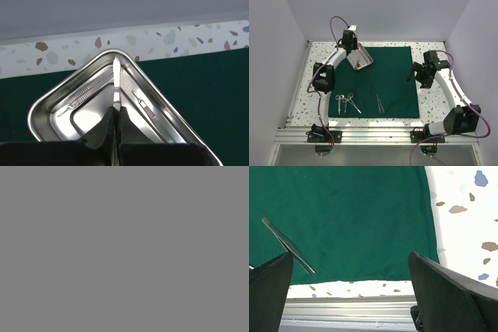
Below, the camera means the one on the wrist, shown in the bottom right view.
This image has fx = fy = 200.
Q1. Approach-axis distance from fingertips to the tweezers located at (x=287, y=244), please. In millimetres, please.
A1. 142

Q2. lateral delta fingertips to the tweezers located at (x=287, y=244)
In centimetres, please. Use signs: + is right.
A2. -12.1

